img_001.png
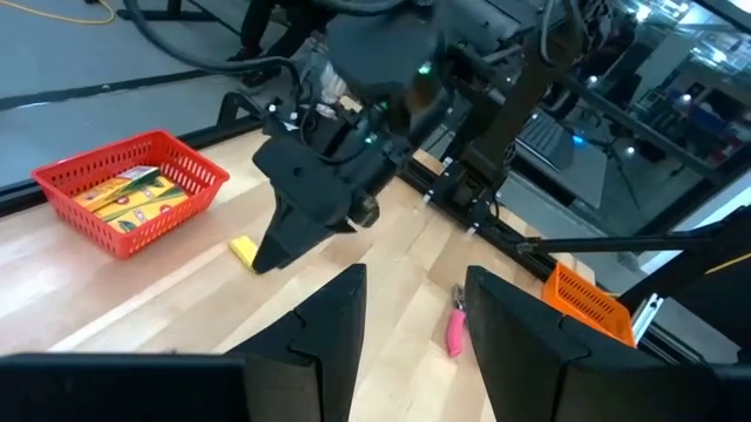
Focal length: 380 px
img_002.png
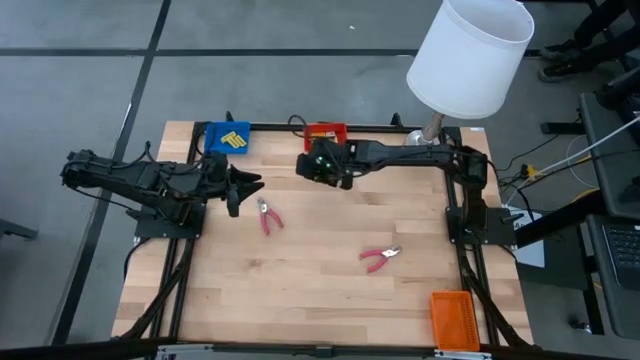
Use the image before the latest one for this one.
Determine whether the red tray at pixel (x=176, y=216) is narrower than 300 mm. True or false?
True.
